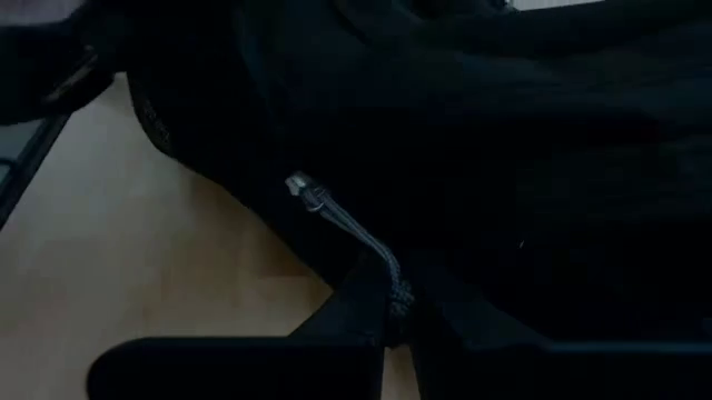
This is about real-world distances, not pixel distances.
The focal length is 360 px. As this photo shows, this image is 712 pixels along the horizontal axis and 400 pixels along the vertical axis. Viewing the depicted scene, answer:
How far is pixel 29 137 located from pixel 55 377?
21.7cm

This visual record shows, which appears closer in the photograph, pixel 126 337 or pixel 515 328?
pixel 515 328

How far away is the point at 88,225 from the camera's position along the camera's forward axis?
0.819 feet

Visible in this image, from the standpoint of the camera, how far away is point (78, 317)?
0.688ft

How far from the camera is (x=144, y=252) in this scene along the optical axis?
23.6cm

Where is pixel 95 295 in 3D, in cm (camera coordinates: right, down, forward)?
(-16.1, 5.7, 21.8)

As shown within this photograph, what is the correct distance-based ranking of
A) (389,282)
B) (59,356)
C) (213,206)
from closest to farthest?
(389,282) → (59,356) → (213,206)

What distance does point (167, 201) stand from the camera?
0.861 ft

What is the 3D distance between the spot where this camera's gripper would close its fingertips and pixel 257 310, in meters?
0.134

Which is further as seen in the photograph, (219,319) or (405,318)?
(219,319)

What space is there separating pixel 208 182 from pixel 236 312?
10.9 centimetres

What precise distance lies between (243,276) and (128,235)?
0.090 m

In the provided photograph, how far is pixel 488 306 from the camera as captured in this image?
0.069m

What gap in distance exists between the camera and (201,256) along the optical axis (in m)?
0.235

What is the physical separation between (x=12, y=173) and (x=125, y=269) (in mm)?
141

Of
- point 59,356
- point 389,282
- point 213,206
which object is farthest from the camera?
point 213,206

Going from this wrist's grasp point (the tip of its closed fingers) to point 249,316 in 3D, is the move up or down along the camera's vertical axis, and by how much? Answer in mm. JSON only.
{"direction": "down", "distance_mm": 48}

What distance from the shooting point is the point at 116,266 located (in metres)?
0.230

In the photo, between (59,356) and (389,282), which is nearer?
(389,282)

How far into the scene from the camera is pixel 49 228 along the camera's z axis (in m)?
0.248

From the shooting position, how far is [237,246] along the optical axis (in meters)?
0.240

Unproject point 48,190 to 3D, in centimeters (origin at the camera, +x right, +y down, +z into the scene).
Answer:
(-23.3, -0.9, 26.8)

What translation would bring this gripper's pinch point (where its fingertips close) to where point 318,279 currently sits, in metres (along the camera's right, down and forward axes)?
(-0.036, 0.030, 0.117)

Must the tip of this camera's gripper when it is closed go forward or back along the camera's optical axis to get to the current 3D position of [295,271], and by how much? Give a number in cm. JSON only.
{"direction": "forward", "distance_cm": 12.0}

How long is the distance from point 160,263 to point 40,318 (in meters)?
0.069

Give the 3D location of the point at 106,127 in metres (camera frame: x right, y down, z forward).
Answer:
(-0.219, -0.065, 0.310)

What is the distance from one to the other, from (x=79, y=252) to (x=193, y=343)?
0.263 metres
